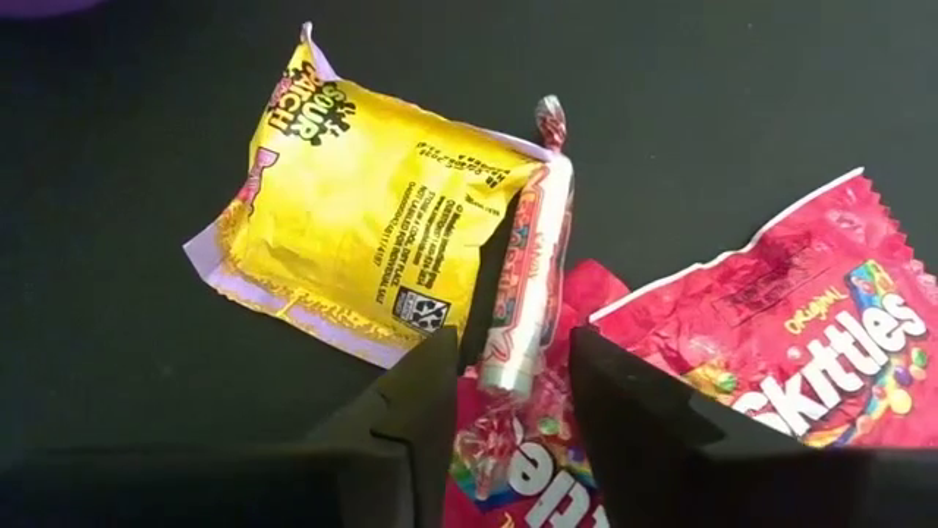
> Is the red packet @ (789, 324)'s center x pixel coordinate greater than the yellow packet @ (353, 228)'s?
Yes.
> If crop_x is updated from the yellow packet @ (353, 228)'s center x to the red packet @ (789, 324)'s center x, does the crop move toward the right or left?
Right.
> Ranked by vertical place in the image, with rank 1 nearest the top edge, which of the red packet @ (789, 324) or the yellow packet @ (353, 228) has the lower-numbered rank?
The yellow packet.
